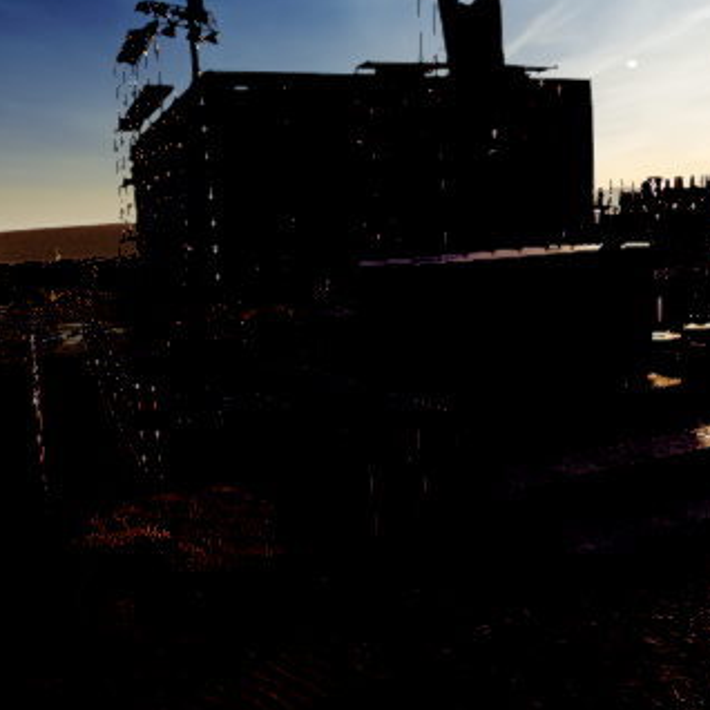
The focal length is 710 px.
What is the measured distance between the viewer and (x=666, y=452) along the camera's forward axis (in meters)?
8.45

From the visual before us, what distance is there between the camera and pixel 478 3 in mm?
37930

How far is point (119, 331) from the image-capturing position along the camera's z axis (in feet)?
95.6

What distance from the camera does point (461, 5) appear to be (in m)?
37.4
